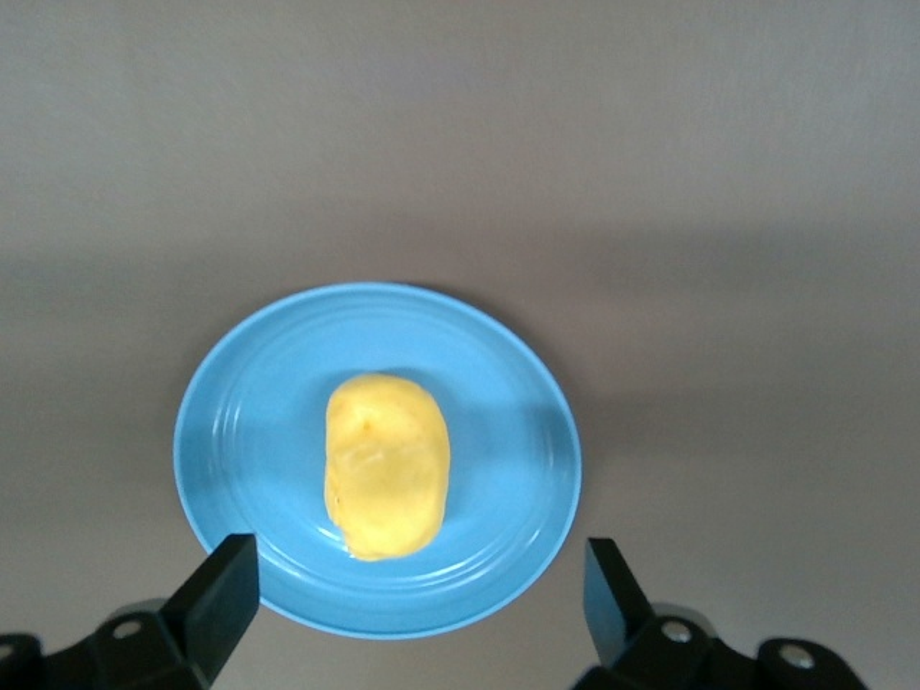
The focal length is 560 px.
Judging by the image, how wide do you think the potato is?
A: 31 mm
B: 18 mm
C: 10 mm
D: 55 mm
D: 55 mm
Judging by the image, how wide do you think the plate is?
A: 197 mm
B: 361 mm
A: 197 mm
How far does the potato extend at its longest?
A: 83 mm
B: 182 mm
A: 83 mm
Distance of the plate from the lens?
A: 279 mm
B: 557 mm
A: 279 mm
